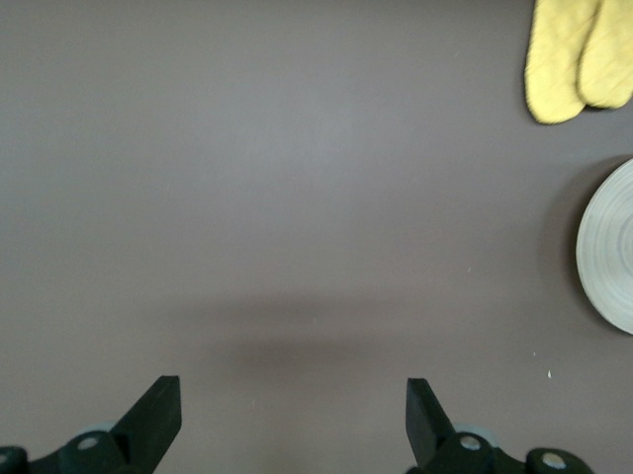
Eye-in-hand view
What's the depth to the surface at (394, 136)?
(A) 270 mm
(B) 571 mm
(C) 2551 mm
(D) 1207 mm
(B)
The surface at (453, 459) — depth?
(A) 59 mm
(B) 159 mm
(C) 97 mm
(C)
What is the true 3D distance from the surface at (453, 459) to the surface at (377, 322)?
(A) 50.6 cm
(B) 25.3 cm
(A)
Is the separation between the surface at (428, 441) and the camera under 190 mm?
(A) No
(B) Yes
(B)
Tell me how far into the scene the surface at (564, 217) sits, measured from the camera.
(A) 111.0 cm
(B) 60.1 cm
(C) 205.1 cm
(B)
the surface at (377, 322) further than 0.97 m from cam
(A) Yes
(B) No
(B)
